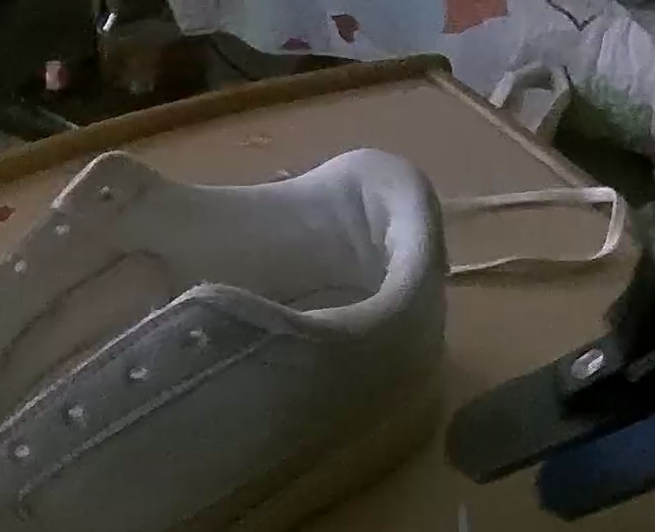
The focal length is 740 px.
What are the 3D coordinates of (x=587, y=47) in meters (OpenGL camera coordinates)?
(0.274, 0.252, -0.765)

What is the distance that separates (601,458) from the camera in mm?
169

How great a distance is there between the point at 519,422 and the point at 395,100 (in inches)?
11.92

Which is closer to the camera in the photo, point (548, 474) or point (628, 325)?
point (628, 325)

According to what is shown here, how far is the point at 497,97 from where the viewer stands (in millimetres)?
756

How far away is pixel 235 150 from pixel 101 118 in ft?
3.429

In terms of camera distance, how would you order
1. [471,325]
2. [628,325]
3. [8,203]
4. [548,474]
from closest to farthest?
1. [628,325]
2. [548,474]
3. [471,325]
4. [8,203]

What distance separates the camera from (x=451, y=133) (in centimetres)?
40.0

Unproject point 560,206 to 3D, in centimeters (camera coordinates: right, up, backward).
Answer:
(11.2, 3.1, -35.0)

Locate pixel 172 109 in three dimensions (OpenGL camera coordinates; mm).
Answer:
(-86, 87, -395)

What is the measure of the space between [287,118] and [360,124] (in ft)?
0.131

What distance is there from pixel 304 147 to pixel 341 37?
25.94 inches

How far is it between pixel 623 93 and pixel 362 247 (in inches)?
25.30

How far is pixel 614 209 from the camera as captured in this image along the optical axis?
342mm

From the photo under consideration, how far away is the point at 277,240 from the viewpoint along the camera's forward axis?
0.203 m

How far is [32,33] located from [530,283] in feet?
4.528

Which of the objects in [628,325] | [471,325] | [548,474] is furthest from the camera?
[471,325]

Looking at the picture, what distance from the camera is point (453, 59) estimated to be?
2.825 feet

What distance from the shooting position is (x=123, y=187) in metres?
0.172

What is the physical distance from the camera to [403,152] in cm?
37.9

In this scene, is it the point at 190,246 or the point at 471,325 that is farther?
the point at 471,325

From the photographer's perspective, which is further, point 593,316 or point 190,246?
point 593,316

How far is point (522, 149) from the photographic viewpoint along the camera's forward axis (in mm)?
391
